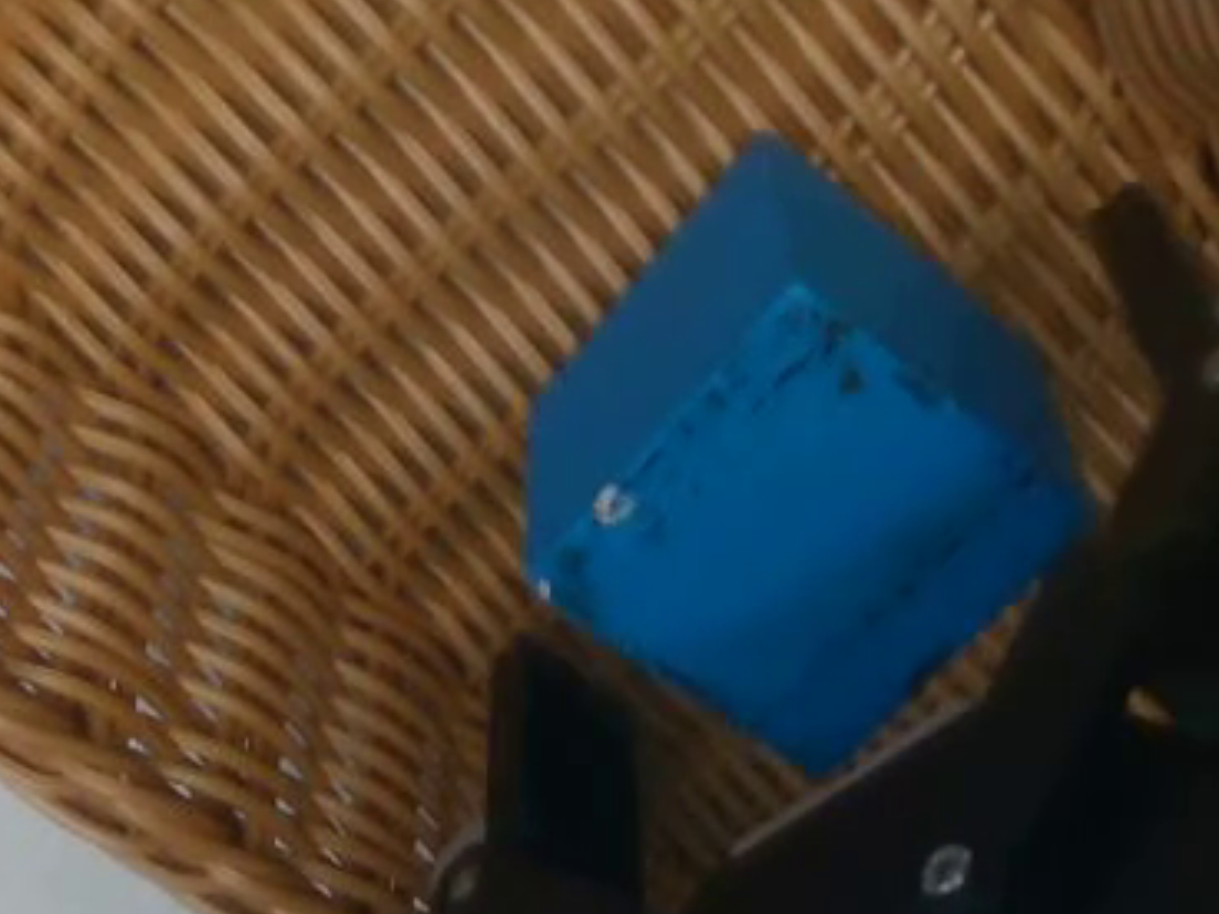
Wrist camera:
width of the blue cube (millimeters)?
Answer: Just about 64 mm.
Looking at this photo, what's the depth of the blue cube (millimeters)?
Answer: Roughly 237 mm.
